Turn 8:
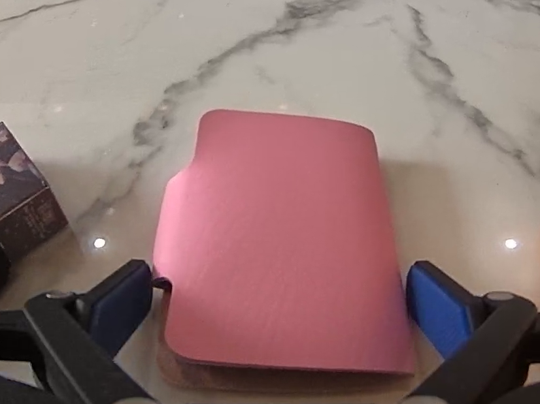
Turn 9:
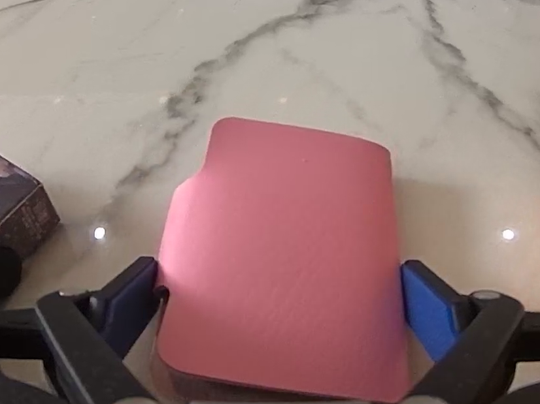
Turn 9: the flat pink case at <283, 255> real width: 66 mm
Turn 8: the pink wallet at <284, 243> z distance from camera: 147 mm
